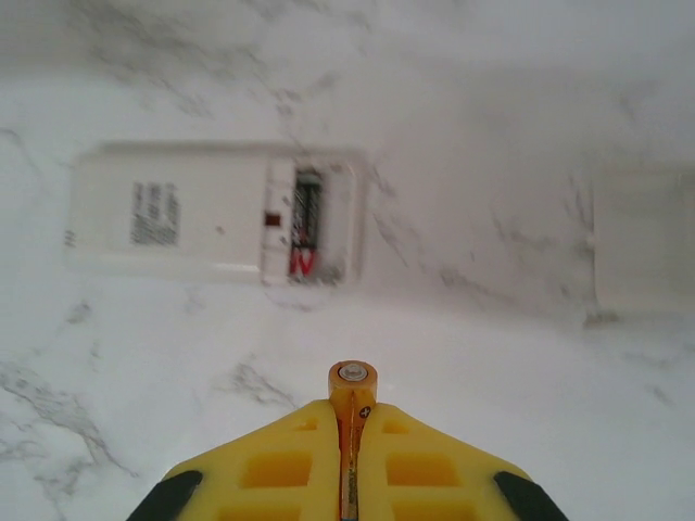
How far are the point at x=523, y=162 and the remote at x=206, y=212 from each other, in cm? -> 13 cm
How far is the remote at x=206, y=212 from me, looking through this camera, in cm? -> 17 cm
Which is nearer in depth, the point at x=241, y=98 or the point at x=596, y=459? -> the point at x=596, y=459
Find the depth of the point at x=277, y=130. (in cm) -> 19 cm
